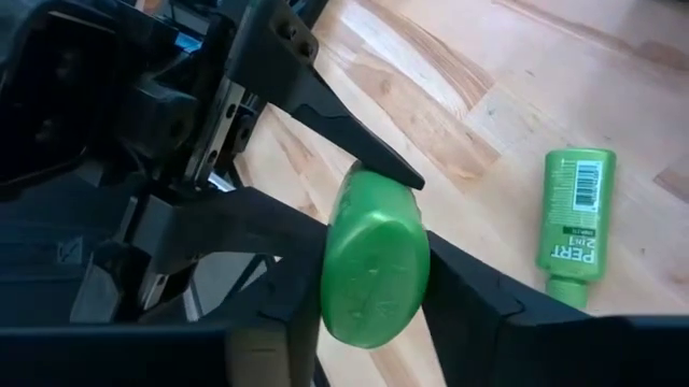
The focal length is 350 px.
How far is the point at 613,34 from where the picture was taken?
9.26 inches

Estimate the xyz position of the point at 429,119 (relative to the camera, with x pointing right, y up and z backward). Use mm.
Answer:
(80, 67, -327)

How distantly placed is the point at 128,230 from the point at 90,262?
20 mm

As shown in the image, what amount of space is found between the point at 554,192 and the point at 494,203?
5.5 centimetres

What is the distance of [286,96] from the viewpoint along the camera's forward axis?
0.119 m

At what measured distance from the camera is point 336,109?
120 millimetres

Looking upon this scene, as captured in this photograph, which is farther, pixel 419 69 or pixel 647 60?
pixel 419 69

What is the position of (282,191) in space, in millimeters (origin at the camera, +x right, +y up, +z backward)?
(-80, 0, -469)

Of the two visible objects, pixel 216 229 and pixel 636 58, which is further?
pixel 636 58

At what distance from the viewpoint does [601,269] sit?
0.204 meters

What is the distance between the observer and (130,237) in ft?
0.418

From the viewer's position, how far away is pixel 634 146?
0.712 feet

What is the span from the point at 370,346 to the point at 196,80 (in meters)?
0.103

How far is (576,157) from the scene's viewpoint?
21.5 centimetres

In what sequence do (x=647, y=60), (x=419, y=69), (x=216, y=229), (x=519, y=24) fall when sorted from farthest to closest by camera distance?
(x=419, y=69) → (x=519, y=24) → (x=647, y=60) → (x=216, y=229)

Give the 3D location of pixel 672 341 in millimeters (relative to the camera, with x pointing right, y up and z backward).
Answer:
(32, -15, -34)

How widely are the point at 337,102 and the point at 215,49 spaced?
0.046m

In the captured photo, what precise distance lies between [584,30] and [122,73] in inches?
11.37

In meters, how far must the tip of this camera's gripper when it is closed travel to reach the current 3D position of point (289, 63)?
0.067

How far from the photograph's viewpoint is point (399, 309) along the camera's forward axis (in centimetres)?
8.8

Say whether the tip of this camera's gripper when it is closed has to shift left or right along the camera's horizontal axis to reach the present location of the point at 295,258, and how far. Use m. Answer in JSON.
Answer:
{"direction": "left", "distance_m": 0.022}

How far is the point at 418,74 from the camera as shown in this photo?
34.4 centimetres

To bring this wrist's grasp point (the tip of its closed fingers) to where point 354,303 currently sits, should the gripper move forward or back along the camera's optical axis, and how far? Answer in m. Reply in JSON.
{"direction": "back", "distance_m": 0.023}

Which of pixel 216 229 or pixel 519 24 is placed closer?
pixel 216 229

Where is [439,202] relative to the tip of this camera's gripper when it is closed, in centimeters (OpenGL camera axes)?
(7.3, 0.9, -19.6)

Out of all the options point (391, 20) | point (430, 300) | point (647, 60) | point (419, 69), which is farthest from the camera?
point (391, 20)

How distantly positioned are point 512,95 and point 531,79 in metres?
0.017
